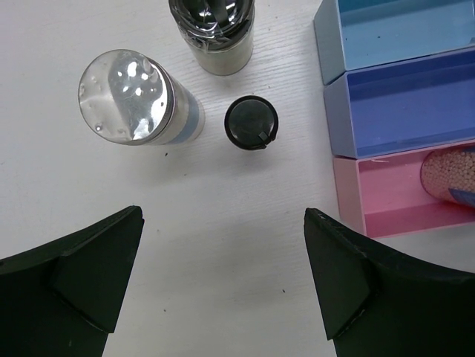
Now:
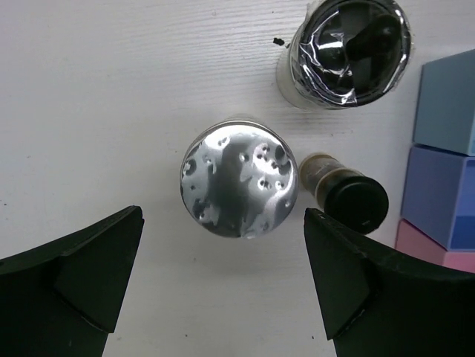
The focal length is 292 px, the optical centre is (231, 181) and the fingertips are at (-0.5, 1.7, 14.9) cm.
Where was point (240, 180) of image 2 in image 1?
[123, 90]
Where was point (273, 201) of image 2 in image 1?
[150, 102]
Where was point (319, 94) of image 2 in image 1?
[193, 33]
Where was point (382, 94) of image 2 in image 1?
[241, 23]
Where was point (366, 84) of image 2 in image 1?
[225, 18]
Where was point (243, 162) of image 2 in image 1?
[122, 77]
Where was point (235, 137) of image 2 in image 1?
[113, 60]
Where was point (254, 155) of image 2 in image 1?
[128, 71]
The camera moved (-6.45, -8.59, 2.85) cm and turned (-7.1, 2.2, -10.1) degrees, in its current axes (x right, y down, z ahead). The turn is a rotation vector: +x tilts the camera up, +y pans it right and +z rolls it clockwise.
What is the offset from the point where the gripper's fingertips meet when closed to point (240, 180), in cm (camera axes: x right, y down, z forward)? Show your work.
Match in image 1: (123, 90)
Lens distortion: small
With the camera's turn undone = (123, 90) rotated by (7.1, -2.2, 10.1) degrees = (126, 27)
Disparity in y = 27 − 180 = -153 px
Pixels from centre = 27 − 181 = -154 px
Depth = (focal length × move down − pixels from centre × move ahead) ÷ disparity = (292 × (-8.59) − (-154) × 2.85) ÷ (-153) = (-2508.28 − (-438.9)) ÷ (-153) = -2069.38 ÷ (-153) = 13.5 cm
Right of the camera = (x − centre x) × depth ÷ focal length = (240 − 231) × 13.5 ÷ 292 = 0.4 cm
Down from the camera = (y − centre y) × depth ÷ focal length = (180 − 181) × 13.5 ÷ 292 = 0.0 cm
From the fingertips = (right, down, depth) − fingertips = (0.4, 0.0, 13.5) − (-0.5, 1.7, 14.9) = (0.9, -1.7, -1.4) cm
Would the fingertips close on that exact spot? no
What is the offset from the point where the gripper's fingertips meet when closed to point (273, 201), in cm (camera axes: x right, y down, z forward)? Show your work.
Match in image 1: (150, 102)
Lens distortion: small
With the camera's turn undone = (150, 102) rotated by (7.1, -2.2, 10.1) degrees = (153, 46)
Disparity in y = 46 − 201 = -155 px
Pixels from centre = 46 − 181 = -135 px
Depth = (focal length × move down − pixels from centre × move ahead) ÷ disparity = (292 × (-8.59) − (-135) × 2.85) ÷ (-155) = (-2508.28 − (-384.75)) ÷ (-155) = -2123.53 ÷ (-155) = 13.7 cm
Right of the camera = (x − centre x) × depth ÷ focal length = (273 − 231) × 13.7 ÷ 292 = 2.0 cm
Down from the camera = (y − centre y) × depth ÷ focal length = (201 − 181) × 13.7 ÷ 292 = 0.9 cm
From the fingertips = (right, down, depth) − fingertips = (2.0, 0.9, 13.7) − (-0.5, 1.7, 14.9) = (2.5, -0.8, -1.2) cm
Would the fingertips close on that exact spot? maybe
